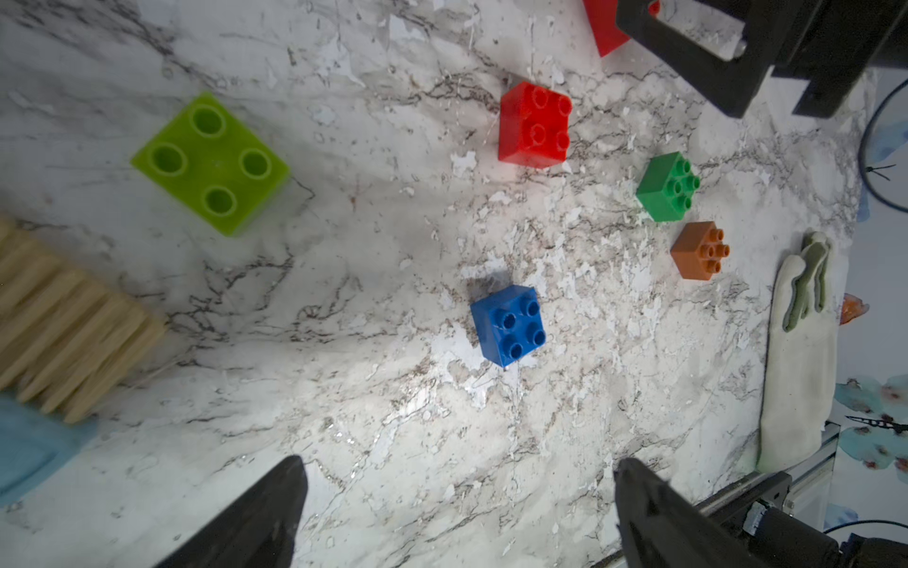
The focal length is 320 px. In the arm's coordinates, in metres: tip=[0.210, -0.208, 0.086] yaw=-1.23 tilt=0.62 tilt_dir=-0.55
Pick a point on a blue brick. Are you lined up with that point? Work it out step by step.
Blue brick: at (506, 314)
Going straight down, the gripper lands at: (385, 383)
Error right in the picture ~ 0.055 m
Error up in the picture ~ 0.032 m
Picture right, in the arm's axes = (cos(yaw), sin(yaw)) = (cos(-1.23), sin(-1.23)) = (0.334, -0.942)
Picture up, in the arm's axes = (-sin(yaw), cos(yaw)) = (0.942, 0.334)
Move = error right * picture right + error up * picture up = 0.055 * (0.334, -0.942) + 0.032 * (0.942, 0.334) = (0.049, -0.041) m
Goal = tip + move = (0.210, -0.208) + (0.049, -0.041) = (0.259, -0.249) m
Length of the move = sqrt(0.049**2 + (-0.041)**2) = 0.064 m
Lined up (within 0.02 m)? 0.064 >= 0.02, so no
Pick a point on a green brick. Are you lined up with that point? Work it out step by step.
Green brick: at (209, 162)
Going straight down, the gripper lands at: (385, 383)
Error right in the picture ~ -0.063 m
Error up in the picture ~ 0.089 m
Picture right, in the arm's axes = (cos(yaw), sin(yaw)) = (cos(-1.23), sin(-1.23)) = (0.334, -0.942)
Picture up, in the arm's axes = (-sin(yaw), cos(yaw)) = (0.942, 0.334)
Move = error right * picture right + error up * picture up = -0.063 * (0.334, -0.942) + 0.089 * (0.942, 0.334) = (0.063, 0.089) m
Goal = tip + move = (0.210, -0.208) + (0.063, 0.089) = (0.273, -0.119) m
Length of the move = sqrt(0.063**2 + 0.089**2) = 0.109 m
Lined up (within 0.02 m)? 0.109 >= 0.02, so no
